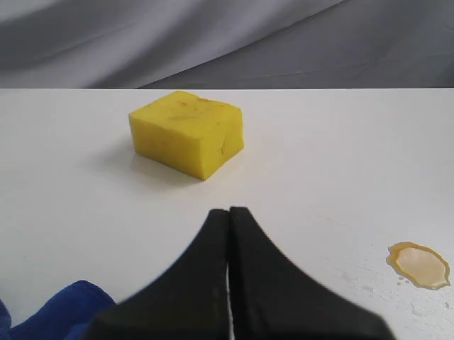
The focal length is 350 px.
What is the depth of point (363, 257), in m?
0.333
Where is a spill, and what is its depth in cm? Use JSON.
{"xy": [420, 265], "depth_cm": 32.4}
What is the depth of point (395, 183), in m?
0.425
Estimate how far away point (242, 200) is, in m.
0.406
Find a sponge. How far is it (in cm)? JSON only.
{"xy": [186, 132], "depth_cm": 42.0}
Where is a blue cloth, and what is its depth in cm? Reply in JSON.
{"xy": [64, 312], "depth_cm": 25.2}
